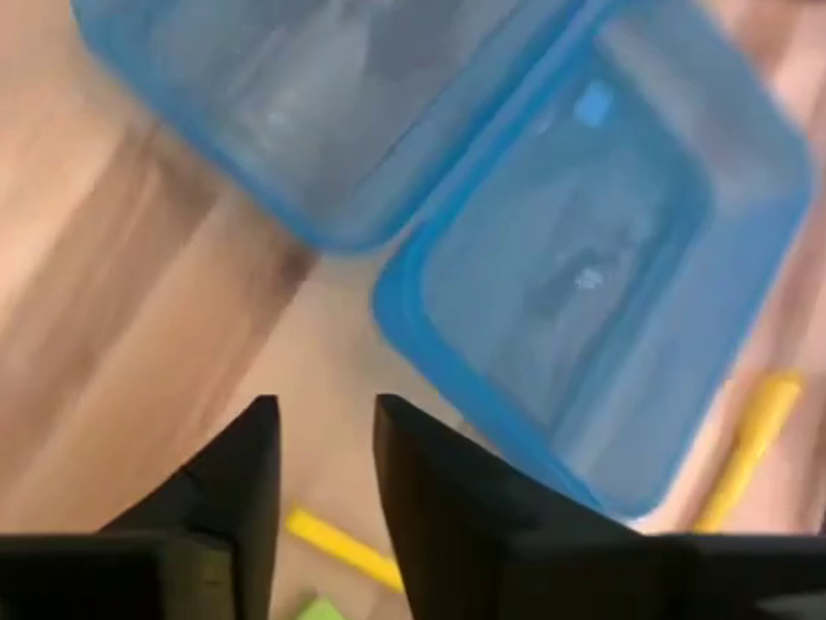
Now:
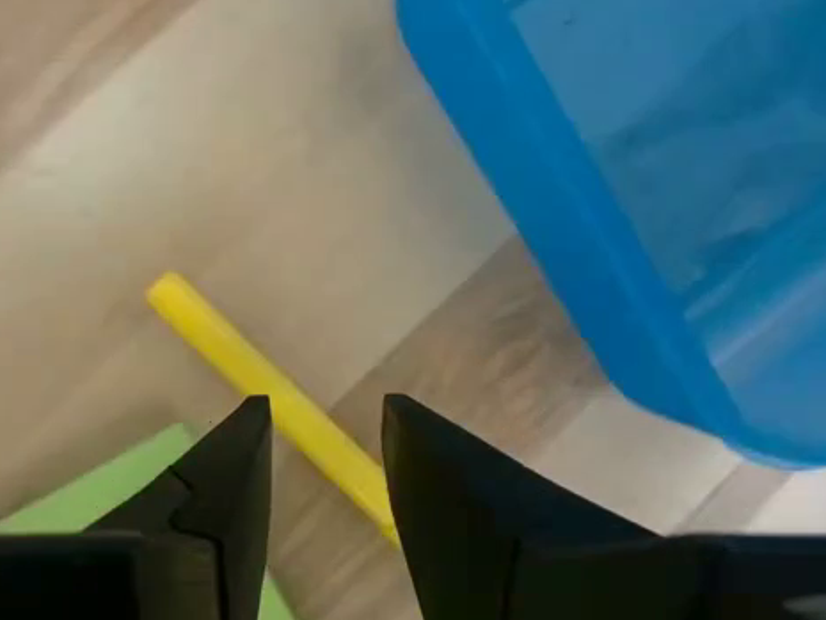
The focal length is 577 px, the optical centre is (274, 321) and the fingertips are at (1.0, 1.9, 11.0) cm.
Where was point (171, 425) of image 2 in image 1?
[317, 597]
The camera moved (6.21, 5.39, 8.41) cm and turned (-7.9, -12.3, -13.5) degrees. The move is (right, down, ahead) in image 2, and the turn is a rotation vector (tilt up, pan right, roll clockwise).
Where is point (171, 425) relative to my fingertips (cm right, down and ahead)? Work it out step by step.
Match in image 1: (317, 597)
Lens distortion: small
With the camera's turn undone = (317, 597) rotated by (7.9, 12.3, 13.5) degrees = (383, 528)
Shift in x = 383 - 171 = 212 px
Pixels from centre = 383 - 274 = 109 px
Depth = (focal length × move right - pixels from centre × move ahead) / shift = (577 × 6.21 - 109 × 8.41) / 212 = (3583.17 - 916.69) / 212 = 2666.48 / 212 = 12.6 cm
Right of the camera = (x - centre x) × depth / focal length = (171 - 274) × 12.6 / 577 = -2.2 cm
Down from the camera = (y - centre y) × depth / focal length = (425 - 321) × 12.6 / 577 = 2.3 cm
From the fingertips = (right, down, depth) - fingertips = (-2.2, 2.3, 12.6) - (1.0, 1.9, 11.0) = (-3.2, 0.4, 1.6) cm
Between the fingers? maybe
